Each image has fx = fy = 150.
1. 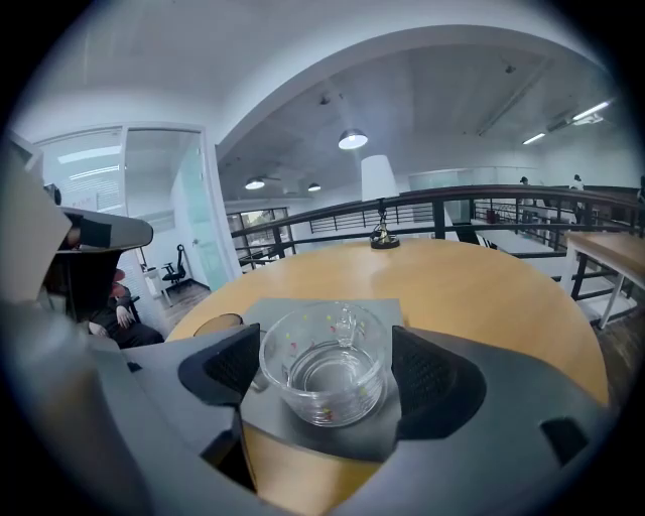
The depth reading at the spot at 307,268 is two feet.
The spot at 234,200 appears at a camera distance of thirteen feet.
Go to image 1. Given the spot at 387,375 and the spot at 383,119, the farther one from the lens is the spot at 383,119.
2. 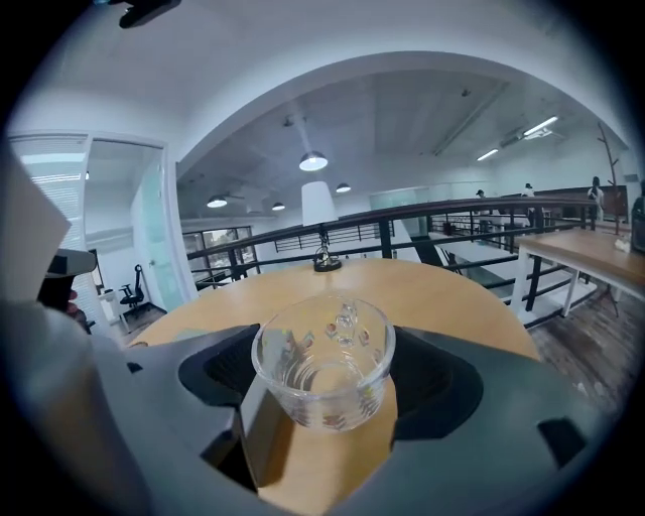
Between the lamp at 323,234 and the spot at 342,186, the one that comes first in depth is the lamp at 323,234.
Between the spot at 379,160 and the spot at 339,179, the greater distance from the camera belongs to the spot at 339,179.
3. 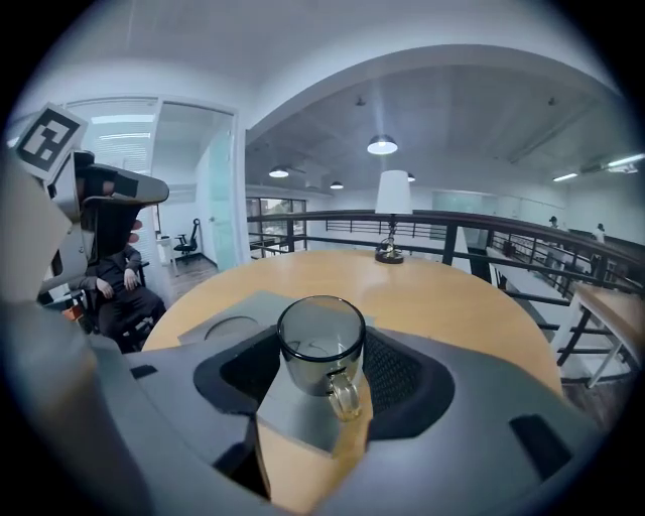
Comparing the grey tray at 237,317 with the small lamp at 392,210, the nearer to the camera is the grey tray.
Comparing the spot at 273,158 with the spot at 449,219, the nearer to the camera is the spot at 449,219.
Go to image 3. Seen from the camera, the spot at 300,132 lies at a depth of eleven feet.
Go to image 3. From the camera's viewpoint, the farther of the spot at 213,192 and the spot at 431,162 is the spot at 431,162.
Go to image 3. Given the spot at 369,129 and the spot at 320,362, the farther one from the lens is the spot at 369,129.
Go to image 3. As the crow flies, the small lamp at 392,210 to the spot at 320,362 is two feet.
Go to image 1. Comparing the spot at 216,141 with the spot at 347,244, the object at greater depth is the spot at 216,141.
